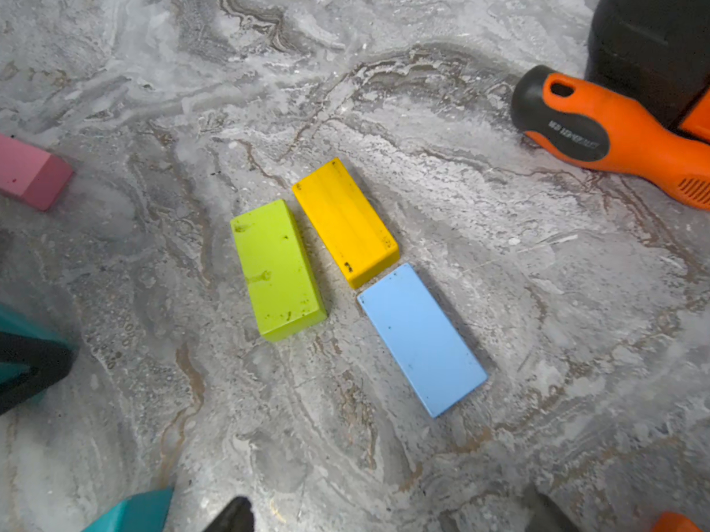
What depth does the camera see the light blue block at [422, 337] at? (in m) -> The depth is 0.167 meters.
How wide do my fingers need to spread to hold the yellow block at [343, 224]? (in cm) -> Looks like 2.9 centimeters.
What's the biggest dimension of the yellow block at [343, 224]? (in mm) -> Maybe 61 millimeters.
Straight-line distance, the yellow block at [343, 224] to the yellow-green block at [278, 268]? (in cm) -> Around 3.7 centimeters, point to point.
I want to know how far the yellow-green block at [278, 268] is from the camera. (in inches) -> 7.2 inches from the camera.
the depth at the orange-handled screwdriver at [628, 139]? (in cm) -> It's about 17.5 centimeters away.
